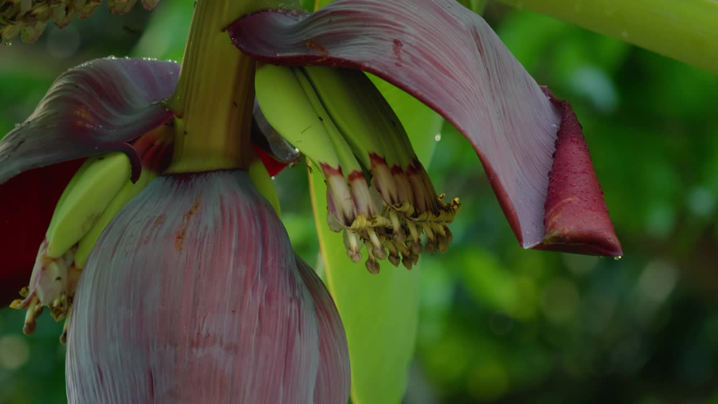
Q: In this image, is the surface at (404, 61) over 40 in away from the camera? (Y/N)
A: N
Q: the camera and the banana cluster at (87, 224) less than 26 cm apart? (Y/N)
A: N
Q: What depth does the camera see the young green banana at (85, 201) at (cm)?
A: Roughly 53.8 cm.
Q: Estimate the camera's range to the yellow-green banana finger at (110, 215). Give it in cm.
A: 55.7 cm from the camera.
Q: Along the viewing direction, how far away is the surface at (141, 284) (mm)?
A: Looks like 477 mm.
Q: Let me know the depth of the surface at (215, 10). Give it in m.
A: Around 0.514 m.
